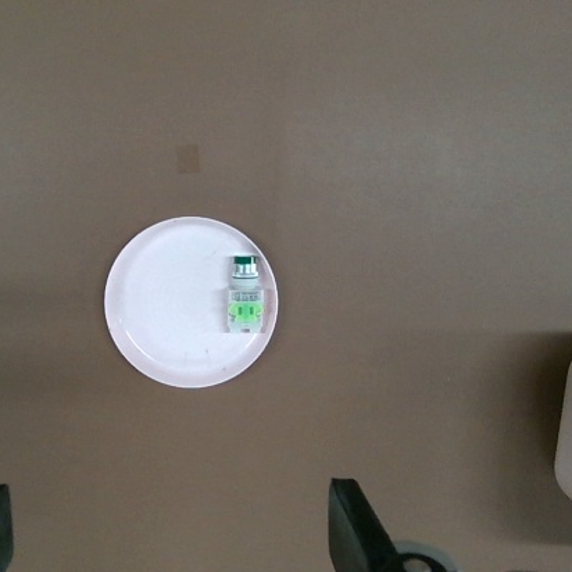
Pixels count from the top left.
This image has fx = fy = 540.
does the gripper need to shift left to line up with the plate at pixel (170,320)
Yes.

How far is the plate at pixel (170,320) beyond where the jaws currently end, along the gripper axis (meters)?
The remaining forward travel before the fingers are even with the plate at pixel (170,320) is 0.43m.

